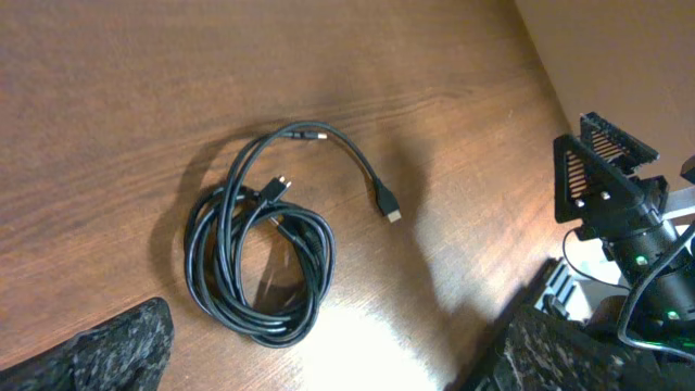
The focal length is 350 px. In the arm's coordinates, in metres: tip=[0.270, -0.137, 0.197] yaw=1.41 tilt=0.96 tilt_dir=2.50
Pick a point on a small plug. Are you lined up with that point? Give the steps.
Small plug: pixel (387, 202)
Going straight down, the gripper lands at: (188, 323)
Error right in the picture ≈ 0.189 m
Error up in the picture ≈ 0.130 m
Picture right, in the arm's axes = (cos(yaw), sin(yaw)) = (cos(1.41), sin(1.41)) = (0.160, 0.987)
Picture up, in the arm's axes = (-sin(yaw), cos(yaw)) = (-0.987, 0.160)
Move = error right × picture right + error up × picture up = 0.189 × (0.160, 0.987) + 0.130 × (-0.987, 0.160) = (-0.098, 0.207) m
Goal = tip + move = (0.270, -0.137) + (-0.098, 0.207) = (0.172, 0.070) m
Distance to move = √((-0.098)² + 0.207²) = 0.229 m
Lined up (within 0.02 m)? 0.229 ≥ 0.02, so no
